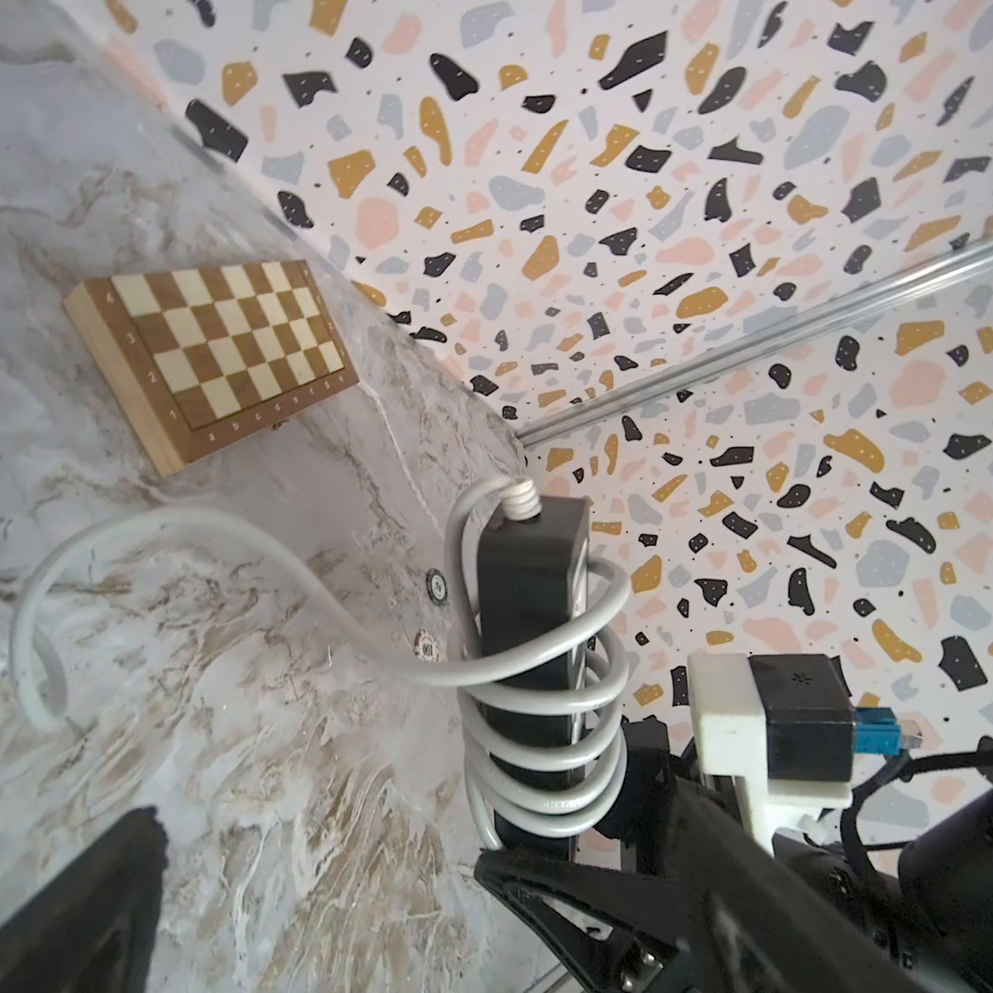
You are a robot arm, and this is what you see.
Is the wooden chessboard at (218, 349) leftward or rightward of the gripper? left
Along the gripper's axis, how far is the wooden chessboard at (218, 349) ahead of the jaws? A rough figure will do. 37 cm
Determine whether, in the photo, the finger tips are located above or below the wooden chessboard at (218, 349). below
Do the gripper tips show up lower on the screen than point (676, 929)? no
